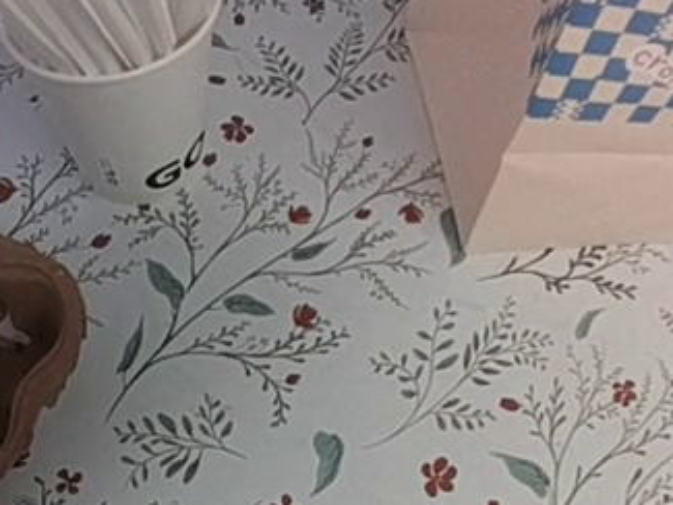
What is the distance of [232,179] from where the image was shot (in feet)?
1.15

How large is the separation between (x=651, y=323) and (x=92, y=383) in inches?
10.86

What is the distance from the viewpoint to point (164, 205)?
1.111ft

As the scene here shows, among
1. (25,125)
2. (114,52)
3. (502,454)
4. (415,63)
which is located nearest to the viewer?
(114,52)

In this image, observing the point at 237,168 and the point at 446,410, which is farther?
the point at 237,168

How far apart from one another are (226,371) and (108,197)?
105 millimetres

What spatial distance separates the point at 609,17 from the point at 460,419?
180mm

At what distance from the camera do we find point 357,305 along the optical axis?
1.068ft

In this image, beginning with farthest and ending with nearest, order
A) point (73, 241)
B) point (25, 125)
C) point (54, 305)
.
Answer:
point (25, 125), point (73, 241), point (54, 305)

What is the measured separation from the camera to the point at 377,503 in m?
0.28

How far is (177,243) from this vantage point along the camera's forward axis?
330 millimetres

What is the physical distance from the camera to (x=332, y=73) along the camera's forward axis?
0.39 m

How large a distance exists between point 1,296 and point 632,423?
0.973ft

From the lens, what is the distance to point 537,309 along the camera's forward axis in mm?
336

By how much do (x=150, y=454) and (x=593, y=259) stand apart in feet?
0.78

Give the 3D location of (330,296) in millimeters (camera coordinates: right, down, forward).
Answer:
(-3, 21, 326)

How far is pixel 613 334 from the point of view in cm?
33.5

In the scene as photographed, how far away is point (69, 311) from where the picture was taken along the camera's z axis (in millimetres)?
257

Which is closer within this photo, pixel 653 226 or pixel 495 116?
pixel 495 116

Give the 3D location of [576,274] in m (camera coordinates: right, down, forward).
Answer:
(0.123, 0.009, 0.348)

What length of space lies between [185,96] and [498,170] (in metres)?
0.13

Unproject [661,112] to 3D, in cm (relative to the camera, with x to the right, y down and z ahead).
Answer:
(13.0, -5.7, 25.9)

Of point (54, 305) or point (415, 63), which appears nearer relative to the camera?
point (54, 305)
